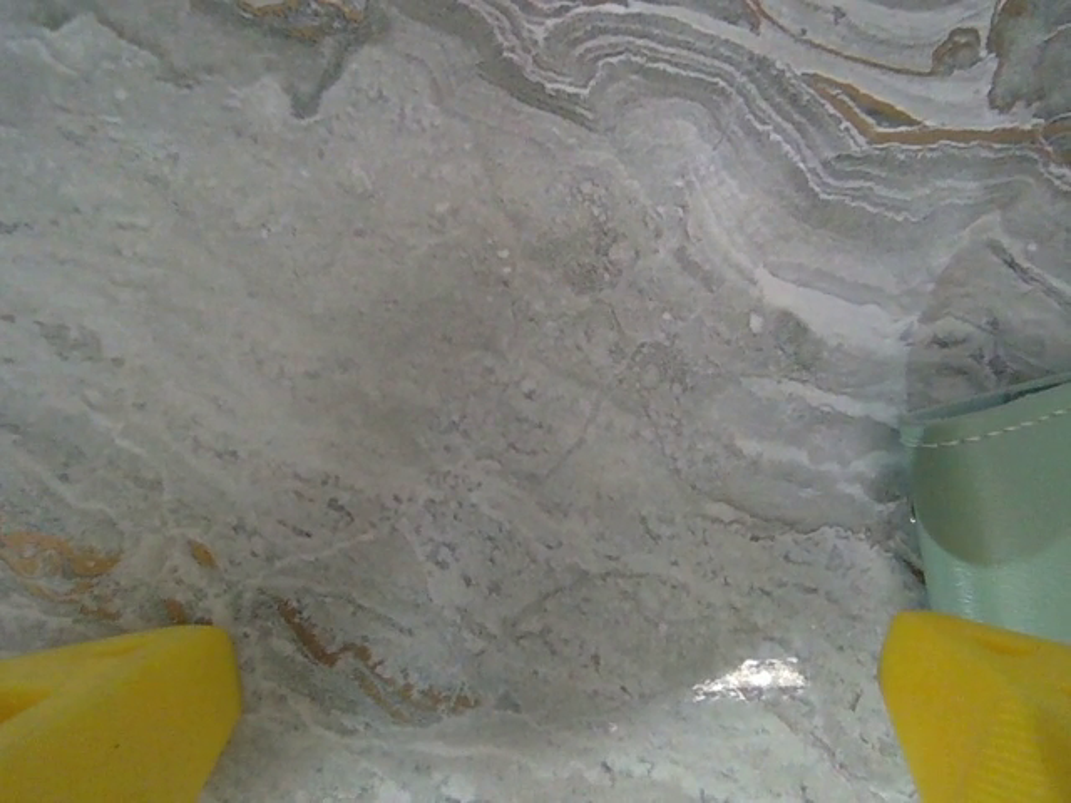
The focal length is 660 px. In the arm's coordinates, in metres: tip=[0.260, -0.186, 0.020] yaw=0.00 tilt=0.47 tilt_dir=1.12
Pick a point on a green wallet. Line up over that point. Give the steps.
Green wallet: pixel (988, 455)
Going straight down, the gripper lands at: (541, 628)
Offset right in the image ≈ 0.066 m
Offset up in the image ≈ 0.027 m
Image right, in the arm's axes = (cos(yaw), sin(yaw)) = (cos(0.00), sin(0.00)) = (1.000, 0.000)
Image up, in the arm's axes = (-sin(yaw), cos(yaw)) = (0.000, 1.000)
Move = offset right · image right + offset up · image up = 0.066 · (1.000, 0.000) + 0.027 · (0.000, 1.000) = (0.066, 0.027) m
New position = tip + move = (0.260, -0.186) + (0.066, 0.027) = (0.326, -0.159) m
Length of the move = √(0.066² + 0.027²) = 0.071 m
Already lined up (within 0.02 m)? 0.071 ≥ 0.02, so no
